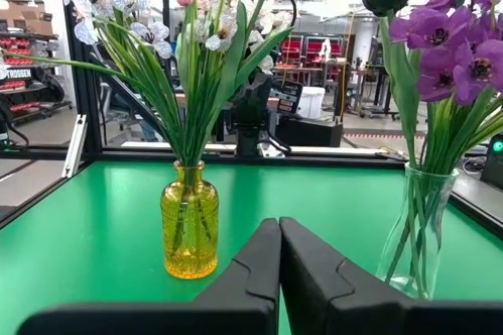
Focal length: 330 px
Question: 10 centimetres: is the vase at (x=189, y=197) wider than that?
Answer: no

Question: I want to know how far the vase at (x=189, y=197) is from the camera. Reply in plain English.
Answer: That's 33.4 centimetres.

